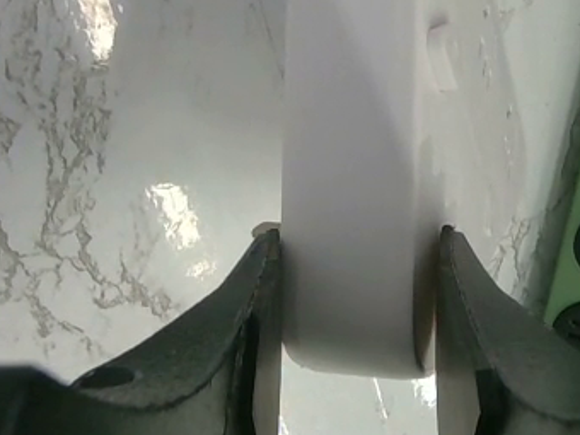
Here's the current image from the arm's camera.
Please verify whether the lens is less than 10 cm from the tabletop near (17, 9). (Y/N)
N.
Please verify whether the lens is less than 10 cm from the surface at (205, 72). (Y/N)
N.
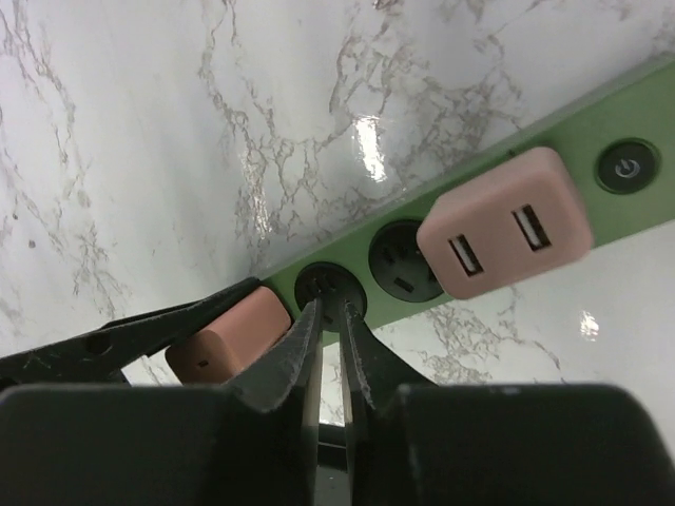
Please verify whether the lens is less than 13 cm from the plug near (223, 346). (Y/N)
N.
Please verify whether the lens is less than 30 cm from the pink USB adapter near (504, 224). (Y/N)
Y.
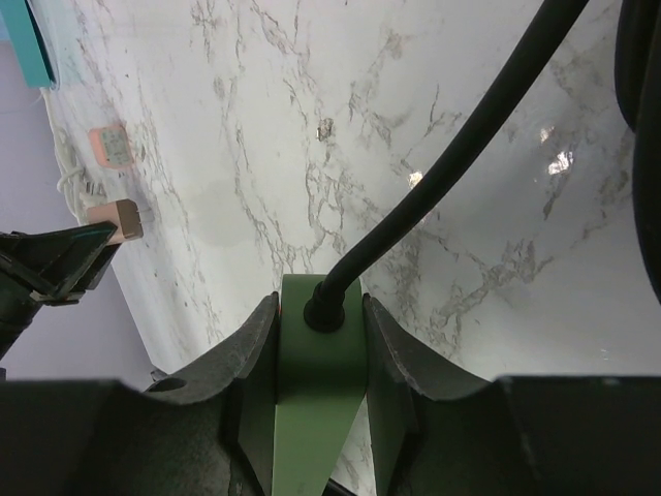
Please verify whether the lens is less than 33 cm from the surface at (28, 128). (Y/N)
N.
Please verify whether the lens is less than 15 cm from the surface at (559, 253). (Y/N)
Y.
